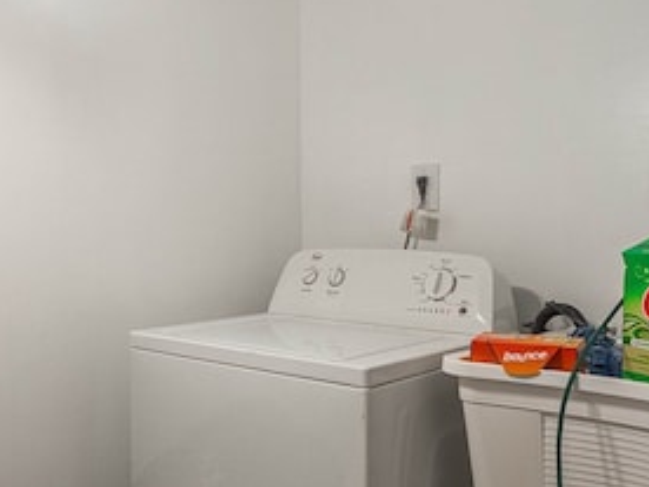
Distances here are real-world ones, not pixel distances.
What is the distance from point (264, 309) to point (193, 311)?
10.5 inches

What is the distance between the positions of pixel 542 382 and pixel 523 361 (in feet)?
0.13

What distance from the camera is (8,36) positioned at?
5.44ft

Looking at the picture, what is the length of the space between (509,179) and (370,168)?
39 centimetres

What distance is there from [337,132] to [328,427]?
1.07 m

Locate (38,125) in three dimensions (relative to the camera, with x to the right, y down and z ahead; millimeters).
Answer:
(-637, -263, 1719)

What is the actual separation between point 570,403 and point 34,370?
42.7 inches

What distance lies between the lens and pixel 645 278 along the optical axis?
128 cm

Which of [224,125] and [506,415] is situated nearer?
[506,415]

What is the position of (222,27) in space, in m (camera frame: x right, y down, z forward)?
(-0.28, -0.58, 2.14)

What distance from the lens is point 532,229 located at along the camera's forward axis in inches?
76.9

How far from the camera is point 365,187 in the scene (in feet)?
7.33

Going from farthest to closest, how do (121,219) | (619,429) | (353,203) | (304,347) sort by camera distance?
(353,203) > (121,219) > (304,347) > (619,429)

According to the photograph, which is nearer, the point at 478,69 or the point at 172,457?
the point at 172,457

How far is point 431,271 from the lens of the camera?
185 cm

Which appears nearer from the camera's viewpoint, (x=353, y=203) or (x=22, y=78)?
(x=22, y=78)

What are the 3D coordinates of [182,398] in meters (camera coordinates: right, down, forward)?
(-0.30, 0.32, 1.65)

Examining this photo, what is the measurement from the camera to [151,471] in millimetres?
1724

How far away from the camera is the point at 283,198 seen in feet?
7.64

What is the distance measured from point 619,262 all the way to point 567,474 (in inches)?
25.5

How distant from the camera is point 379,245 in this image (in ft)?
7.25

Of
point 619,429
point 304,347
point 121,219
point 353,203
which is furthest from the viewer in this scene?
point 353,203

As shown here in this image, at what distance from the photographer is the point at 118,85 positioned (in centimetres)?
188
